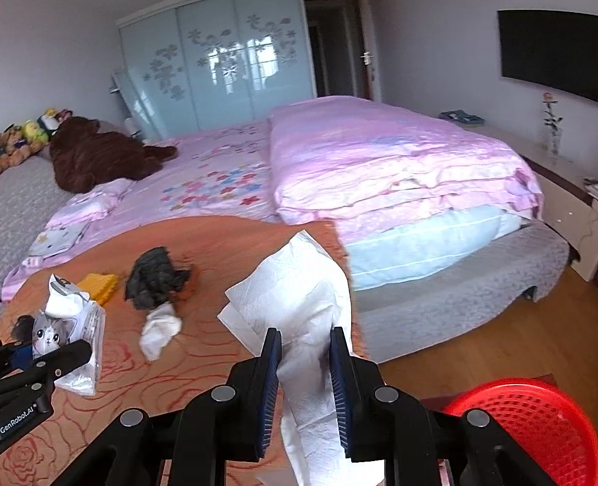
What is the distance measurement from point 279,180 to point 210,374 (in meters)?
0.58

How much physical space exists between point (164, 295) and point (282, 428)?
25.5cm

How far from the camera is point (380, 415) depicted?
6.6 centimetres

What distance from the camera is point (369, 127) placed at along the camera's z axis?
101.9cm

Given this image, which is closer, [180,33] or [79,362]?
[79,362]

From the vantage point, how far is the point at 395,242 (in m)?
0.75

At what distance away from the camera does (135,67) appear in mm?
2802

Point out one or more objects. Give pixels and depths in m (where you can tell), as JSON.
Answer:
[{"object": "low cream cabinet", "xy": [571, 208]}, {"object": "wide bed", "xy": [357, 164], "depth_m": 0.727}, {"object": "black television", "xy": [552, 54]}, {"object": "dark doorway", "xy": [332, 42], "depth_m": 3.492}, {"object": "wardrobe", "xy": [215, 57], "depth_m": 2.982}, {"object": "floor", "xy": [528, 335], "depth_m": 0.806}]

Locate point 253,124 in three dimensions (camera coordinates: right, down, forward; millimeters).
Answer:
(-357, -933, 2214)

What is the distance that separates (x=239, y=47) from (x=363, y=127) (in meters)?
2.87

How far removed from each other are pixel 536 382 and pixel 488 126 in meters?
2.28

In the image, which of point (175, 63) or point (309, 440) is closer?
point (309, 440)

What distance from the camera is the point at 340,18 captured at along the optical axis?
3.20 m

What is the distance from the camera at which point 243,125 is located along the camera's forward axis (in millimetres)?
2234

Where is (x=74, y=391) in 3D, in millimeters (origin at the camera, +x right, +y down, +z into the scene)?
(-162, 101, 151)

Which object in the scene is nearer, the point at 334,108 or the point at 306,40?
the point at 334,108

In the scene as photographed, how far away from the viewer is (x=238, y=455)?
5.9cm

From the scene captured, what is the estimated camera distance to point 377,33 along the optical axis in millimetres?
3266
